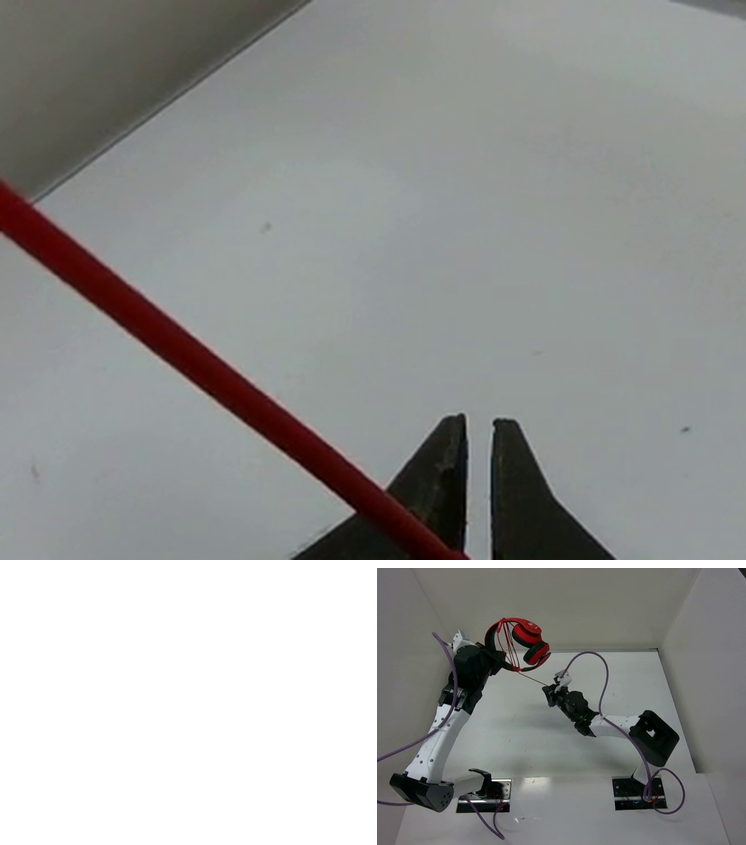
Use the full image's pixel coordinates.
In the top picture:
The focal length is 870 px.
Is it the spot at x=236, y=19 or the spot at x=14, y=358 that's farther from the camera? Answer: The spot at x=236, y=19 is further away.
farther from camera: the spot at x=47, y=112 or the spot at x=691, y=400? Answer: The spot at x=47, y=112.
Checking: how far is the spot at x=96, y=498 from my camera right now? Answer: Approximately 16.1 inches.
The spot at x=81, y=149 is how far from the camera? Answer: About 25.1 inches from the camera.
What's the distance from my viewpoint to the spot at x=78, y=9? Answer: It's 23.7 inches away.
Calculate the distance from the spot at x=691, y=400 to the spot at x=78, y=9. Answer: That's roughly 18.3 inches.
